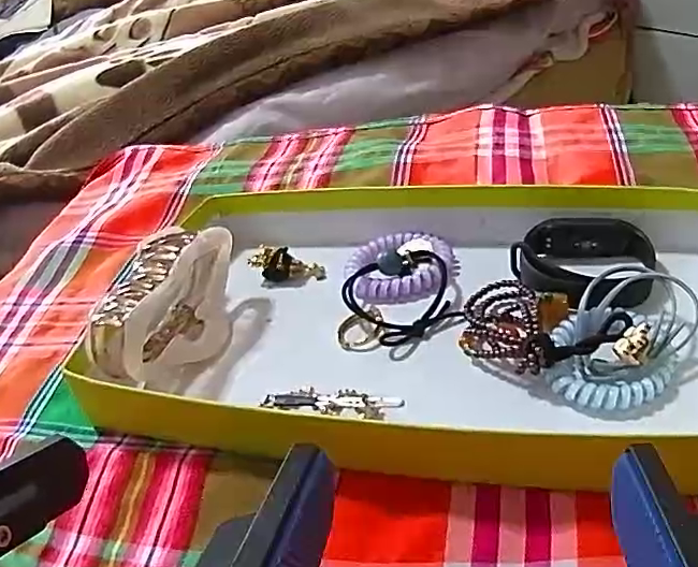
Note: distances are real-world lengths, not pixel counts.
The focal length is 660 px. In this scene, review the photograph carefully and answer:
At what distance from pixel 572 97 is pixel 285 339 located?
0.75m

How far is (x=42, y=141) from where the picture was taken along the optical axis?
710 mm

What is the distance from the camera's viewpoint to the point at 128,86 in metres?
0.66

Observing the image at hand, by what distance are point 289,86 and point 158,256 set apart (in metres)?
0.43

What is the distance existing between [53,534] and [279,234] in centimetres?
20.2

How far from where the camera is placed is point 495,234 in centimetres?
32.4

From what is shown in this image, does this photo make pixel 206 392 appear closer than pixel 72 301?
Yes

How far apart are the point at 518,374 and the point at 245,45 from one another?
57.8cm

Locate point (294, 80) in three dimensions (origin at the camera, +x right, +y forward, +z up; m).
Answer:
(-0.062, 0.684, 0.215)

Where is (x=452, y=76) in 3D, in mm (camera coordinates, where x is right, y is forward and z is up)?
(116, 742, 242)

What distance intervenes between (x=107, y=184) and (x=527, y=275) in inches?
14.46

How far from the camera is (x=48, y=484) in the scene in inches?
5.69

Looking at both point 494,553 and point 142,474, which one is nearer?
point 494,553

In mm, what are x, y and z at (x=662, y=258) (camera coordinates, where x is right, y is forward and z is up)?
(149, 292, 13)

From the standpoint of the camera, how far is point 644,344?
226 mm

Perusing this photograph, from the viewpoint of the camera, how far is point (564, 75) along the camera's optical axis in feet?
2.87

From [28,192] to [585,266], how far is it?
508 mm

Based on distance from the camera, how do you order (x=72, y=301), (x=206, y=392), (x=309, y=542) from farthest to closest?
1. (x=72, y=301)
2. (x=206, y=392)
3. (x=309, y=542)

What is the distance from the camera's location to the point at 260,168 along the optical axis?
0.46 meters

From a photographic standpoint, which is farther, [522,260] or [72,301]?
[72,301]

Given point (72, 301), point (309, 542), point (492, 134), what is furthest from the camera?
point (492, 134)

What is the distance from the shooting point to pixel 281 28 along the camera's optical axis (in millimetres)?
727

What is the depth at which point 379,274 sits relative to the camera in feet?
1.07
